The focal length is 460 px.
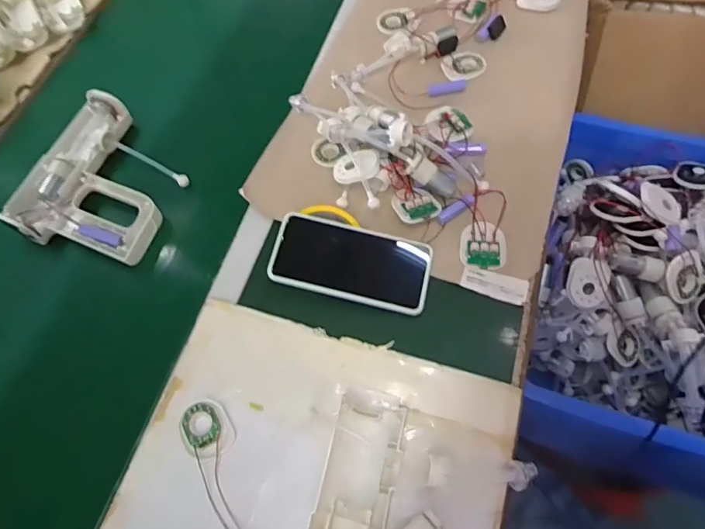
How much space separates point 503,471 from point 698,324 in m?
0.314

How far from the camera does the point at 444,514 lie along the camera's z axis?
15.69 inches

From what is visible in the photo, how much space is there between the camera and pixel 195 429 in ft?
1.497

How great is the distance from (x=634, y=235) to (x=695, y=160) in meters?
0.171

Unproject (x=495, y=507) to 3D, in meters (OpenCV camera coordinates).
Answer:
(0.128, 0.219, 0.413)

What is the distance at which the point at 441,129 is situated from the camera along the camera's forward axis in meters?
0.547

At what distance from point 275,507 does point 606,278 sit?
44.4 centimetres

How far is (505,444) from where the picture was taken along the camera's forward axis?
0.430 metres

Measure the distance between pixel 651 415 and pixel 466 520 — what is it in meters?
0.426

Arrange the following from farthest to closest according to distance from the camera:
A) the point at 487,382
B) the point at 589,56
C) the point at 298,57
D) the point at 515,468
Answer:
the point at 298,57
the point at 589,56
the point at 487,382
the point at 515,468

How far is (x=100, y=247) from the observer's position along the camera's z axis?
53.5 cm

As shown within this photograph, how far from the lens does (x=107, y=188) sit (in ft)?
1.862

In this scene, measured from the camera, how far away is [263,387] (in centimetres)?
47.3

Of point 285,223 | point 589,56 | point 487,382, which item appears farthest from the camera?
point 589,56

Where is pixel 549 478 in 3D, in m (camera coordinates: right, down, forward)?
(0.265, 0.289, 0.617)

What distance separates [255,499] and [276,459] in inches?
1.50

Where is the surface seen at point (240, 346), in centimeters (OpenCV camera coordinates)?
(-11.8, 8.6, 48.1)

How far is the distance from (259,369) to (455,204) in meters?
0.285

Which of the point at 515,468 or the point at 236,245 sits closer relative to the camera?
the point at 515,468

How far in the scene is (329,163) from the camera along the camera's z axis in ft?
1.876

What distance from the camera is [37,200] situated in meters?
0.587

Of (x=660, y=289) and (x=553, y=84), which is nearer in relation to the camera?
(x=660, y=289)

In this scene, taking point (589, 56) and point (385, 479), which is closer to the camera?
point (385, 479)
